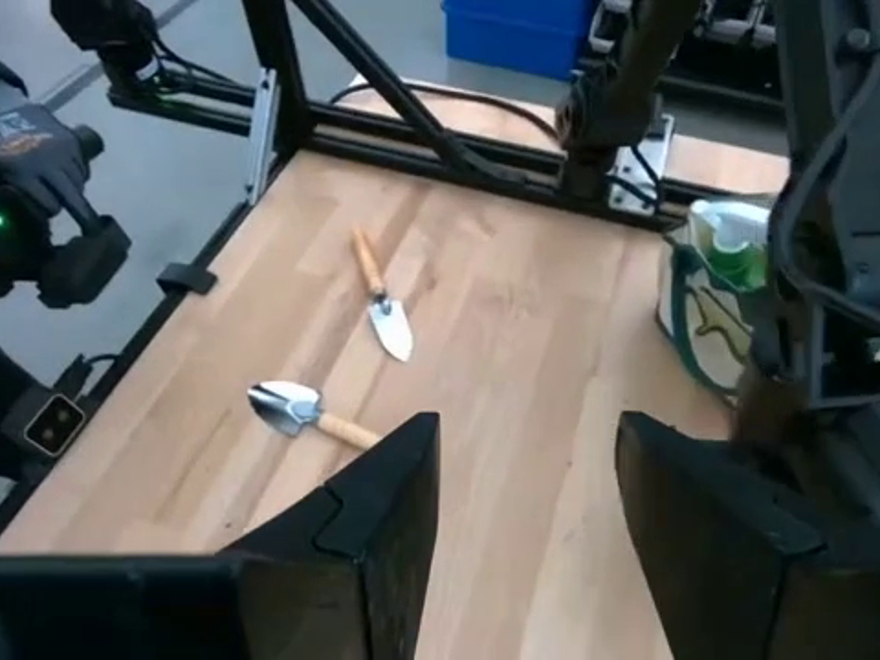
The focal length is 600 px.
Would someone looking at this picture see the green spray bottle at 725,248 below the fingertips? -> No.
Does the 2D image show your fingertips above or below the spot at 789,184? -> In the 2D image, the fingertips are below the spot at 789,184.
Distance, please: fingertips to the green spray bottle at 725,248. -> I estimate 42.2 cm.
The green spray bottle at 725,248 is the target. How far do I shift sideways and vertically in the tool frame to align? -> You'd move 19.5 cm right and 4.5 cm down.
